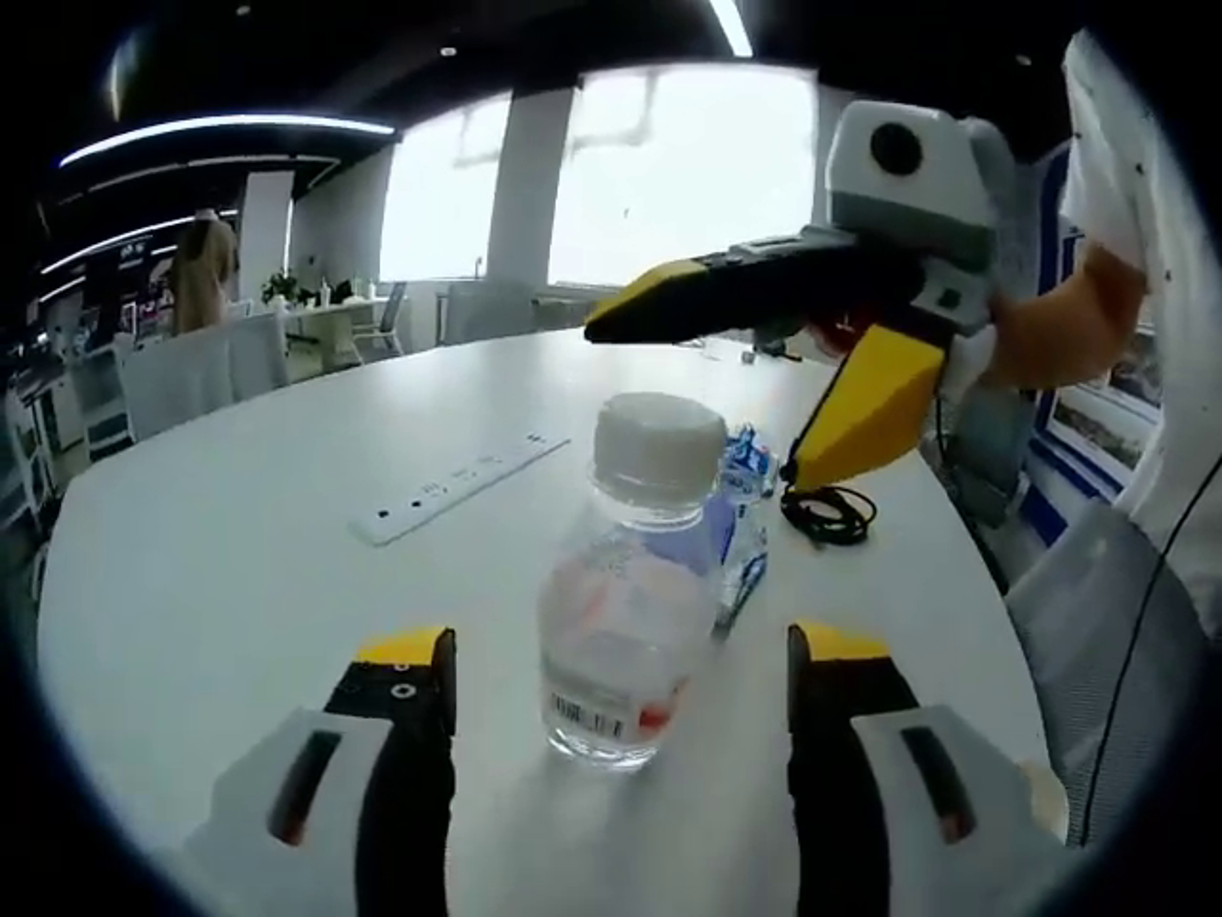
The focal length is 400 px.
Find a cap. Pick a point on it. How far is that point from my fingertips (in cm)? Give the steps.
Where the fingertips would meet: at (614, 609), depth ≈ 12.4 cm
Cap: at (659, 444), depth ≈ 8.6 cm
Ahead = object depth - fingertip depth = 8.6 - 12.4 = -3.8 cm
Right of the fingertips ≈ 1.1 cm
Down from the fingertips ≈ -5.3 cm
Total distance = √(ahead² + right² + down²) = √((-3.8)² + 1.1² + (-5.3)²) = 6.6 cm
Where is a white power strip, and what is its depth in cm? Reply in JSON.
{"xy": [401, 516], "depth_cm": 31.7}
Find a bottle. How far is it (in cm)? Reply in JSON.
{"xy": [631, 591], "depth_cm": 9.7}
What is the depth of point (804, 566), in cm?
32.5
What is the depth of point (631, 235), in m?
2.42
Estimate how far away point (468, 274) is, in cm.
304.7
